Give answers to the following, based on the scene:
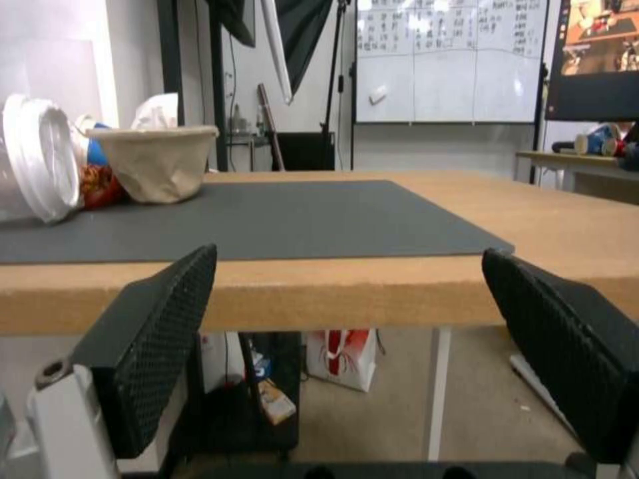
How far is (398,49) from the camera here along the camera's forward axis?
2468 millimetres

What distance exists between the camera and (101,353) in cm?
6.8

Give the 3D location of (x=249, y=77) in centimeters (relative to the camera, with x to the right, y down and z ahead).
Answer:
(-60.7, -103.1, 270.5)

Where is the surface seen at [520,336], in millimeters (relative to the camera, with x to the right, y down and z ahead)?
(65, 23, 106)

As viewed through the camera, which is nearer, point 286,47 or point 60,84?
point 60,84

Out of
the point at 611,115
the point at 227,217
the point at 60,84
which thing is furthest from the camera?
the point at 611,115

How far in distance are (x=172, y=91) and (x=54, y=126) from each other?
689 mm

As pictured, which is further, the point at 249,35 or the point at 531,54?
the point at 531,54

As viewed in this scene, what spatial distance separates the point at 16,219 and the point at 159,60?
823mm

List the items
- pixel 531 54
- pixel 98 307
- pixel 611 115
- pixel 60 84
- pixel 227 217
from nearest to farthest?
pixel 98 307 → pixel 227 217 → pixel 60 84 → pixel 611 115 → pixel 531 54

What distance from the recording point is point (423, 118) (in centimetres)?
256.1

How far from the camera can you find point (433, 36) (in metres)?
2.45

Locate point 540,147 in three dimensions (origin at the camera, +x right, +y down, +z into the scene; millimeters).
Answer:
(1751, -570, 2586)

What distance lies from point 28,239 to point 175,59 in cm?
77.6

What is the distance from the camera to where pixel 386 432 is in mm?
1226

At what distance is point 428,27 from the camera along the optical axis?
244.2 centimetres

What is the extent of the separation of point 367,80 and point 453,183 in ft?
6.94

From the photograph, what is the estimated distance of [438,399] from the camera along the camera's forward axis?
866mm

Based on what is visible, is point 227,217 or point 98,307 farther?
point 227,217

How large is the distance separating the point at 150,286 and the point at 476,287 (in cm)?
16.4

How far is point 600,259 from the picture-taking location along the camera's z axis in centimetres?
21.1

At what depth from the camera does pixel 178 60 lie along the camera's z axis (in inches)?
36.19

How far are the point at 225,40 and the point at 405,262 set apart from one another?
2.78m
